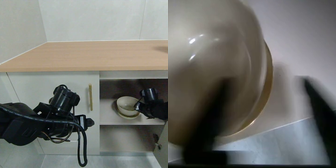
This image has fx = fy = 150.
Input: Which is closer to the camera if you compare pixel (188, 14) and pixel (267, 110)?
Output: pixel (188, 14)
Input: What's the distance from my viewpoint to the bowl located at (194, 70)? [cm]
Output: 17
Input: Range to pixel (280, 16)? [cm]
Output: 22
Input: Quick one: depth of pixel (178, 94)? [cm]
Output: 16
Input: How far into the scene is pixel (279, 64), counting from the camera? [cm]
Output: 21
Input: Checking: how far is pixel (329, 61) from my camera right now? [cm]
Output: 19
